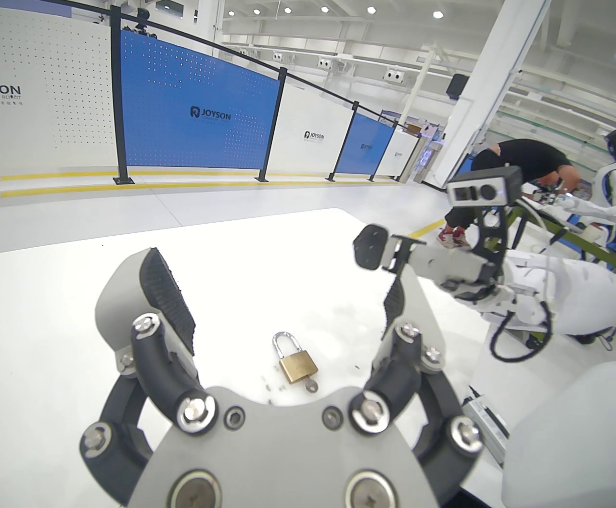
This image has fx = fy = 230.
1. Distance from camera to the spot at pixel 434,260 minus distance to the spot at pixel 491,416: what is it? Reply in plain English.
I'd say -0.69m.
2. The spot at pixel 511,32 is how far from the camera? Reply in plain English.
Somewhere near 3.76m.
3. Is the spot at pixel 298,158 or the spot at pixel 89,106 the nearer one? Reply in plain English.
The closer one is the spot at pixel 89,106.
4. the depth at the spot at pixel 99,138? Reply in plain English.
Roughly 1.57m.
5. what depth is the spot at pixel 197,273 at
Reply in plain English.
Looks like 0.42m.
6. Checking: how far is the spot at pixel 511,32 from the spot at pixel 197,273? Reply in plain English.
I'd say 7.01m.
